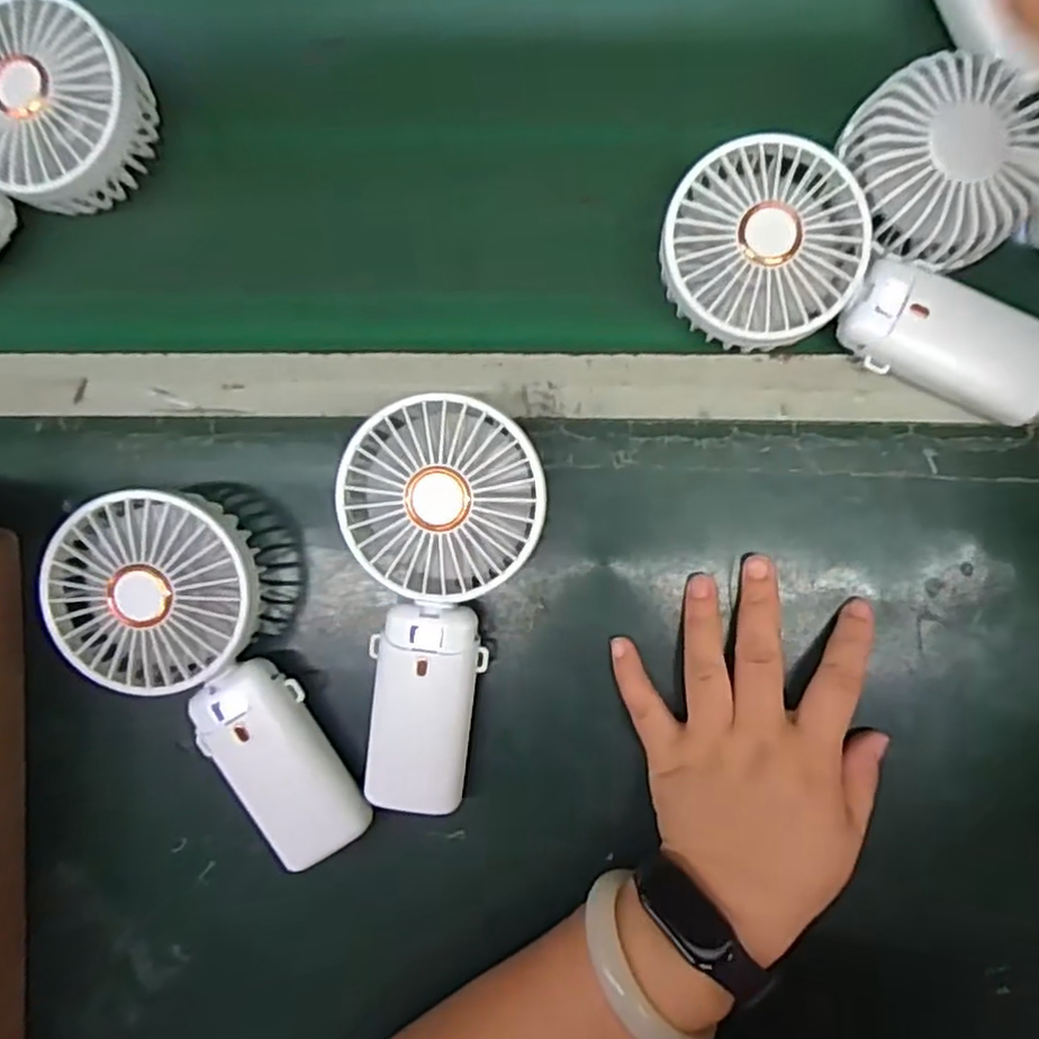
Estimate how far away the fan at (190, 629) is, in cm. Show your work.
Opposite edges: (59, 526), (372, 820)
Physical span ~ 19.4 cm
Span in the image = sqrt((372 - 59)**2 + (820 - 526)**2) = 429 px
Focal length ~ 760 px
Distance from the camera = focal length * physical span / span in the image = 760 * 19.4 / 429 = 34.4 cm
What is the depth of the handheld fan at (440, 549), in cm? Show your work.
Opposite edges: (437, 391), (437, 817)
Physical span ~ 19.2 cm
Span in the image = 817 - 391 = 426 px
Distance from the camera = focal length * physical span / span in the image = 760 * 19.2 / 426 = 34.3 cm
